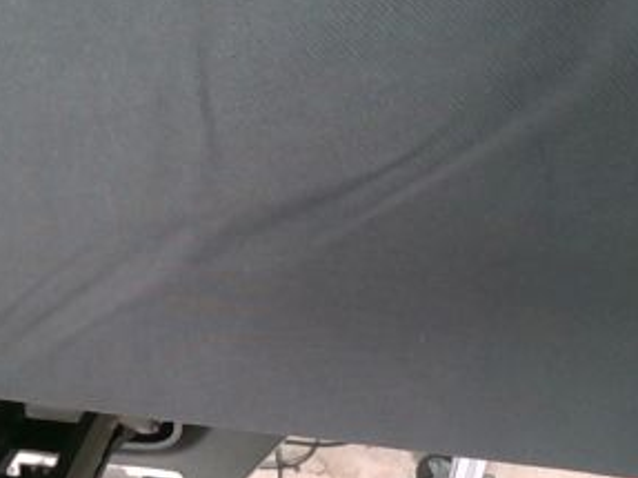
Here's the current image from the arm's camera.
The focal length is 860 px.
I'd like the distance from the camera to the spot at pixel x=290, y=414.
Options: 12.5 cm | 23.2 cm
23.2 cm
What's the length of the vector from the spot at pixel x=441, y=303 to the spot at pixel x=594, y=205?
Options: 7.4 cm | 4.2 cm | 13.2 cm | 2.4 cm
4.2 cm
What depth would a depth sensor at the camera report for the spot at pixel x=594, y=205?
Options: 80.5 cm | 40.7 cm | 159.2 cm | 20.6 cm
20.6 cm
How far off is the spot at pixel x=539, y=232 from the spot at pixel x=32, y=178?
Options: 12.0 cm | 6.4 cm | 3.4 cm | 1.8 cm
12.0 cm
Where along the depth axis is the spot at pixel x=32, y=178, counting from the camera?
Options: 40.3 cm | 20.1 cm
20.1 cm
Work out whether the spot at pixel x=103, y=436 or the spot at pixel x=539, y=232 is the more distant one.
Options: the spot at pixel x=103, y=436 | the spot at pixel x=539, y=232
the spot at pixel x=103, y=436
Along the viewing direction, how far away is the spot at pixel x=523, y=43?
Options: 18.9 cm | 31.3 cm
18.9 cm
How far from the camera would you say the spot at pixel x=441, y=303 is?
Options: 21.7 cm | 10.2 cm
21.7 cm
